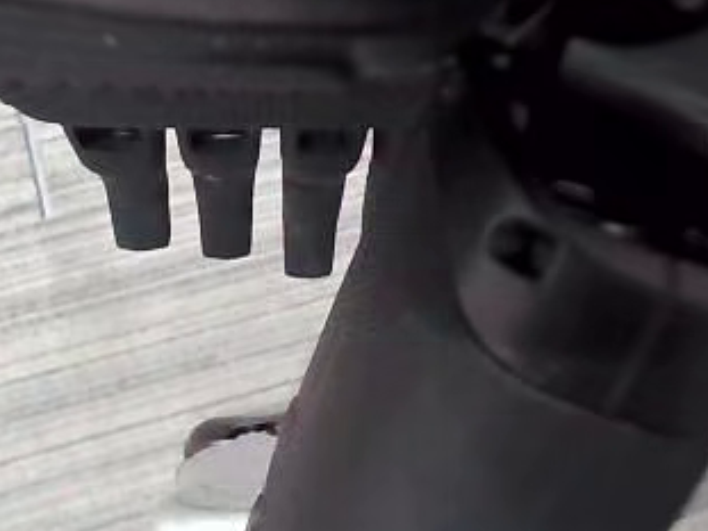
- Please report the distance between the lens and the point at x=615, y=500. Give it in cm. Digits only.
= 8.0
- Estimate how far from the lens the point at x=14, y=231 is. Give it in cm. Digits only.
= 61.6
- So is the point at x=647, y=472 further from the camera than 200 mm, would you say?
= no
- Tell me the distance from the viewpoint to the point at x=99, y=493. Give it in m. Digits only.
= 0.585
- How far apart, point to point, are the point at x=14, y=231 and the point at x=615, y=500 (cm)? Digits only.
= 64.0
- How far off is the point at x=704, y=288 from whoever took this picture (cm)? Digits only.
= 6.5
